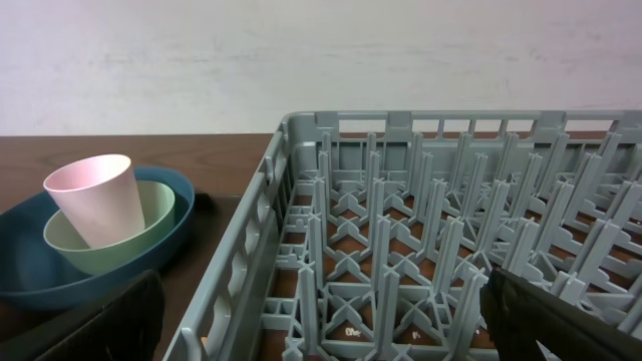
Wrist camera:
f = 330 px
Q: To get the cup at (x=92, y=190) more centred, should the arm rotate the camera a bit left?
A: Yes.
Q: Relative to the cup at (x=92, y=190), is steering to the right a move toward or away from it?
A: Away from.
